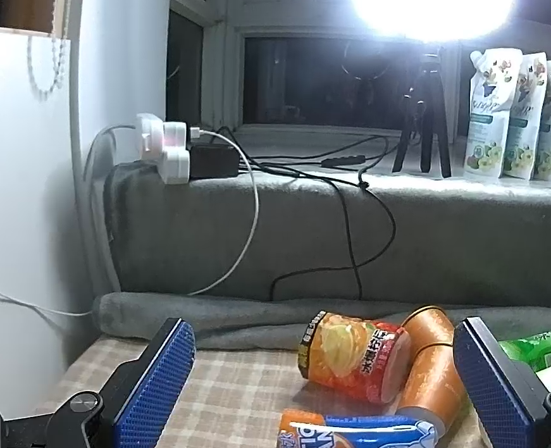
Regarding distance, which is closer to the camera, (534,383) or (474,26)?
(534,383)

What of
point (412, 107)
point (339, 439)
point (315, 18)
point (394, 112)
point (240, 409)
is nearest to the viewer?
point (339, 439)

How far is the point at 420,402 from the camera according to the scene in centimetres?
29.5

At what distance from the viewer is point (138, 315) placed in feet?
1.515

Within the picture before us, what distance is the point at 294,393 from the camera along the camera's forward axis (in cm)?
38.5

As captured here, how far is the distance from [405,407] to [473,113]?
1.704ft

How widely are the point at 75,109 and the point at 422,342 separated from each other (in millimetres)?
521

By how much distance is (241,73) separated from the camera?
45.67 inches

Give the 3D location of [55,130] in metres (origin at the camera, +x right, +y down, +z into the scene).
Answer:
(-0.290, -0.118, 0.440)

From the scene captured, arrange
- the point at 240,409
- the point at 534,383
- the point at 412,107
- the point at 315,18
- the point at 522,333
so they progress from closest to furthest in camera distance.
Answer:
the point at 534,383
the point at 240,409
the point at 522,333
the point at 412,107
the point at 315,18

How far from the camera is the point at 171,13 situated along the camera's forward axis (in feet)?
2.790

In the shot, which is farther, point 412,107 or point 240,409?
point 412,107

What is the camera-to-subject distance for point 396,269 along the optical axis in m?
0.456

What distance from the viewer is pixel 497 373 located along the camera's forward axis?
79mm

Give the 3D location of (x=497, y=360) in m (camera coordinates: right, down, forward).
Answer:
(0.055, 0.035, 0.082)

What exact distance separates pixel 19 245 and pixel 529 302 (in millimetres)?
655

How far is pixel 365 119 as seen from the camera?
46.35 inches

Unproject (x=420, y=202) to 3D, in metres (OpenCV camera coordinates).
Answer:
(0.168, -0.025, 0.431)

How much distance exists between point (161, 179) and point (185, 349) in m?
0.388

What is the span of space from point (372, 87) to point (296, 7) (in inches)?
13.76

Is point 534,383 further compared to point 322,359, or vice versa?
point 322,359

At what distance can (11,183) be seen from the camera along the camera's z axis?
14.56 inches

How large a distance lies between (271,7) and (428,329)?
1046 millimetres
